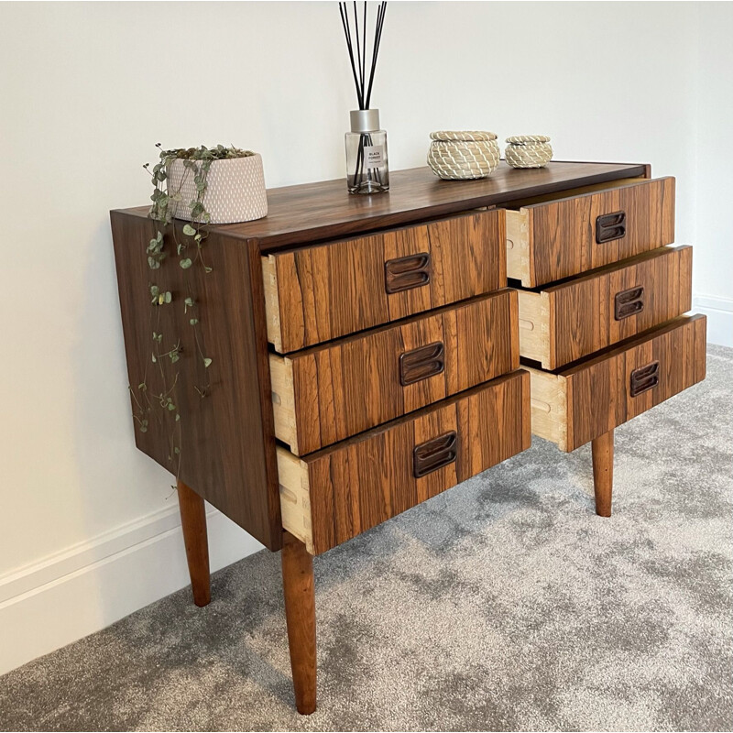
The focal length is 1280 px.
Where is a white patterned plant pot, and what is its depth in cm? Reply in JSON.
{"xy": [222, 190], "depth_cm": 195.5}
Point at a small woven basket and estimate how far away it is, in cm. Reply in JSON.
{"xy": [463, 154], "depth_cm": 232.1}
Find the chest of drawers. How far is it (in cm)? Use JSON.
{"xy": [405, 351], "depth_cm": 201.1}
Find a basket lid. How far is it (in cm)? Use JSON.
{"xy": [463, 136], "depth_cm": 233.6}
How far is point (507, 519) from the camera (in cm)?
265.1
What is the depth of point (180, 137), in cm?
230.1
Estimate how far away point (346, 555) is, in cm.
254.8
